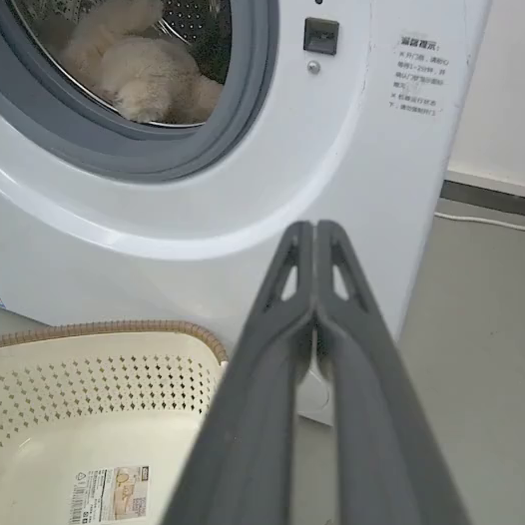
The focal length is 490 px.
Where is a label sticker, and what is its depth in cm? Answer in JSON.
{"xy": [108, 494], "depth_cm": 57.4}
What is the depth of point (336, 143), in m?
0.378
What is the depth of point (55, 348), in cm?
56.4
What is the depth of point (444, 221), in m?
0.929
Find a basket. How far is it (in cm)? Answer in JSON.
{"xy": [63, 407], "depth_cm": 61.6}
